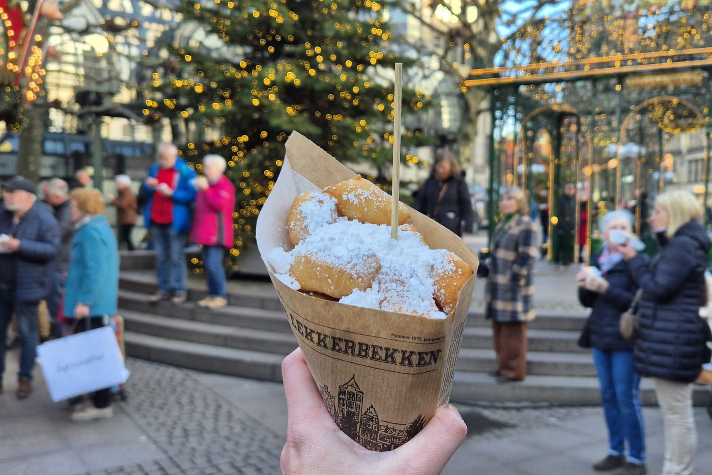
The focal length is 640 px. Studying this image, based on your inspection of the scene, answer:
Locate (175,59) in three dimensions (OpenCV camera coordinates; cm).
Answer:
(-311, -306, 1138)

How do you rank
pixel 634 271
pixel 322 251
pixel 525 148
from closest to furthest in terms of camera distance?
pixel 322 251
pixel 634 271
pixel 525 148

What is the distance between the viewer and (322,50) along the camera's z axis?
9.67 meters

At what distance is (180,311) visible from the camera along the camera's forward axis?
876 centimetres

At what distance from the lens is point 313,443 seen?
133cm

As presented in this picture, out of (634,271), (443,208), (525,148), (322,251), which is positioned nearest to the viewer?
(322,251)

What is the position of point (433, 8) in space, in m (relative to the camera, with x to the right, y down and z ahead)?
(2.28, -6.74, 19.08)

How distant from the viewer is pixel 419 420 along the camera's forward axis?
1.37m

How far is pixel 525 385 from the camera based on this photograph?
21.3 ft

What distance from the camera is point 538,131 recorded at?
621 inches

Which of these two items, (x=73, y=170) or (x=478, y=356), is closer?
(x=478, y=356)

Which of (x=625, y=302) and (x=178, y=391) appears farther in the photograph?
(x=178, y=391)

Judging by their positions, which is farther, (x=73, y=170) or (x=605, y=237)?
(x=73, y=170)

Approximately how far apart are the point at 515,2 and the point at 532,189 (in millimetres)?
5689

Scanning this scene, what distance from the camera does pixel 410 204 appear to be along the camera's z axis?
10.1m

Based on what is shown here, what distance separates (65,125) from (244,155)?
1554 cm

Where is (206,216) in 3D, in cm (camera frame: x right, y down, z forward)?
(-187, -26, 822)

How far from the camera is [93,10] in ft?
72.7

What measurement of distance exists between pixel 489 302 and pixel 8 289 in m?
4.55

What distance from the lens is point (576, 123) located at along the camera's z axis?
15504 millimetres

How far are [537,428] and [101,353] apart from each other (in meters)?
3.84

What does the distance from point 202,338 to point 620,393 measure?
5264mm

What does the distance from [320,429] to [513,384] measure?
18.2 ft
